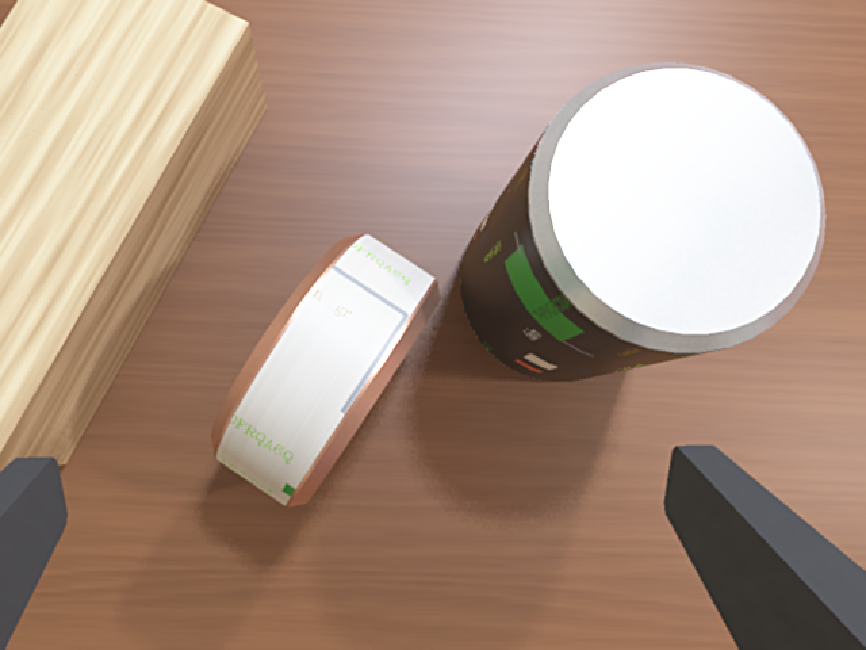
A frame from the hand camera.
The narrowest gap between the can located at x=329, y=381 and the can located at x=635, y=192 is 1.5 cm.
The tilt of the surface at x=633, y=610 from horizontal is 0°.
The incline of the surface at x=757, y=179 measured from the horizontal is 0°.
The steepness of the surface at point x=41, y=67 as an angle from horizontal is 0°.
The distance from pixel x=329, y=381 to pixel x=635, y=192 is 8.9 cm.
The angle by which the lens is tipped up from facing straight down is 11°.
